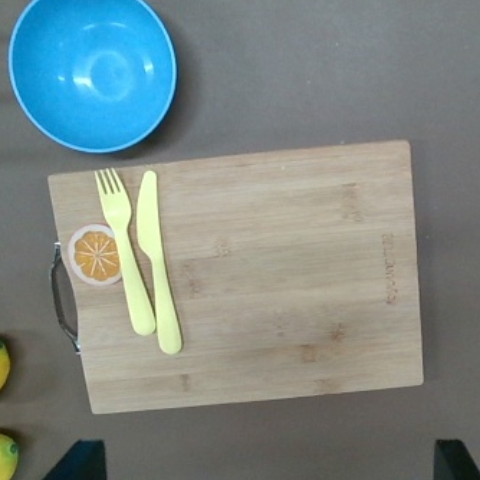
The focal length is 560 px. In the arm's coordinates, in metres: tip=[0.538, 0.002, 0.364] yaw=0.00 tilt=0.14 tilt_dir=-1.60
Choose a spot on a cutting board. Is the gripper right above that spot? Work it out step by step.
Cutting board: pixel (291, 246)
Going straight down, the gripper lands at: (296, 222)
Gap right in the image ≈ -0.005 m
Gap up in the image ≈ -0.022 m
Image right, in the arm's axes = (cos(yaw), sin(yaw)) = (cos(0.00), sin(0.00)) = (1.000, 0.000)
Image up, in the arm's axes = (-sin(yaw), cos(yaw)) = (0.000, 1.000)
Move = gap right · image right + gap up · image up = -0.005 · (1.000, 0.000) + (-0.022) · (0.000, 1.000) = (-0.005, -0.022) m
New position = tip + move = (0.538, 0.002) + (-0.005, -0.022) = (0.533, -0.020) m
Length of the move = √((-0.005)² + (-0.022)²) = 0.023 m
Lined up (within 0.02 m)? 0.023 ≥ 0.02, so no
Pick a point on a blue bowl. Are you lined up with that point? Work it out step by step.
Blue bowl: pixel (92, 66)
Going straight down, the gripper lands at: (296, 222)
Gap right in the image ≈ -0.174 m
Gap up in the image ≈ 0.141 m
Image right, in the arm's axes = (cos(yaw), sin(yaw)) = (cos(0.00), sin(0.00)) = (1.000, 0.000)
Image up, in the arm's axes = (-sin(yaw), cos(yaw)) = (0.000, 1.000)
Move = gap right · image right + gap up · image up = -0.174 · (1.000, 0.000) + 0.141 · (0.000, 1.000) = (-0.174, 0.141) m
New position = tip + move = (0.538, 0.002) + (-0.174, 0.141) = (0.364, 0.143) m
Length of the move = √((-0.174)² + 0.141²) = 0.224 m
Lined up (within 0.02 m)? 0.224 ≥ 0.02, so no
